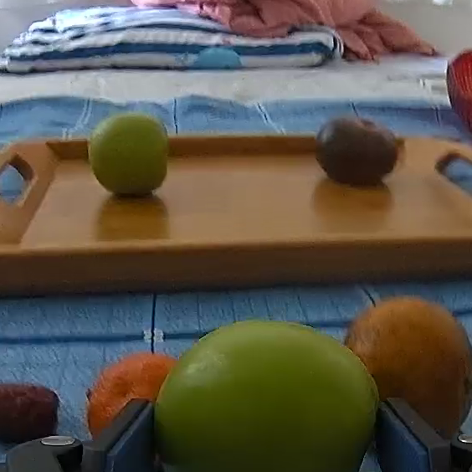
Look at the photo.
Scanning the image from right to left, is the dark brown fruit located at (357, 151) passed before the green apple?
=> Yes.
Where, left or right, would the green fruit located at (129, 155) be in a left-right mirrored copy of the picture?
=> Right.
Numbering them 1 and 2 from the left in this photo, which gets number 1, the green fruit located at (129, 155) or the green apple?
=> The green fruit.
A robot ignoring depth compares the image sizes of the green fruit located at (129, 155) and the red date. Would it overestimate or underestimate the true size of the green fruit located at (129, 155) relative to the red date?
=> Underestimate.
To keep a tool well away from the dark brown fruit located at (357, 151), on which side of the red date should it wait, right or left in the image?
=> Left.
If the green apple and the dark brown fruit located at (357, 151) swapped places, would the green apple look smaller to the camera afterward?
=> Yes.
